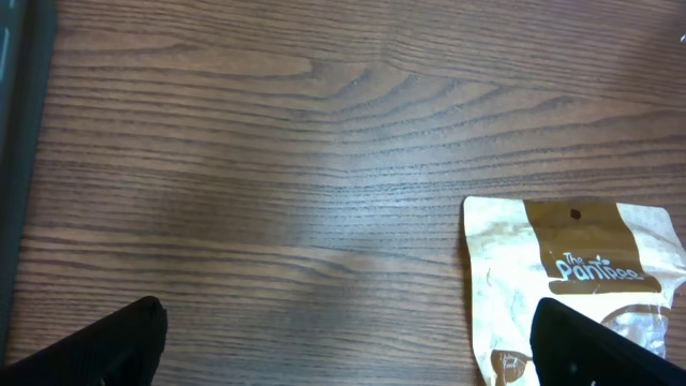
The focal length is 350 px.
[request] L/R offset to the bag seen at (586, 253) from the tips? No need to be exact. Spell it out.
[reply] one hundred fifty-eight millimetres to the right
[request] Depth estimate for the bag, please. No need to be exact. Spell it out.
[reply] two hundred twenty-four millimetres
